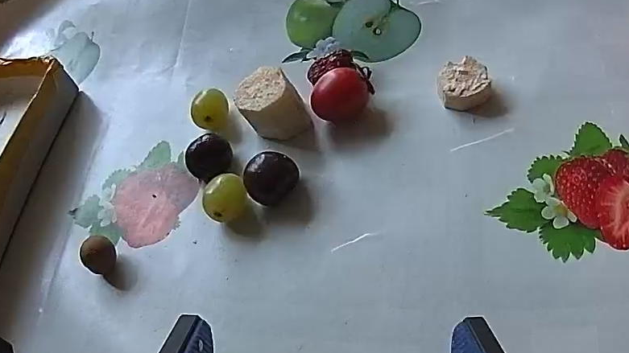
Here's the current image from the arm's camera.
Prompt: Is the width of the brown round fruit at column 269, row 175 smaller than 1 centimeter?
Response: No

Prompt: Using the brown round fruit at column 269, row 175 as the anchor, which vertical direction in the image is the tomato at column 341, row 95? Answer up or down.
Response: Up

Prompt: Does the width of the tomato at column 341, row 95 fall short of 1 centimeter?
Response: No

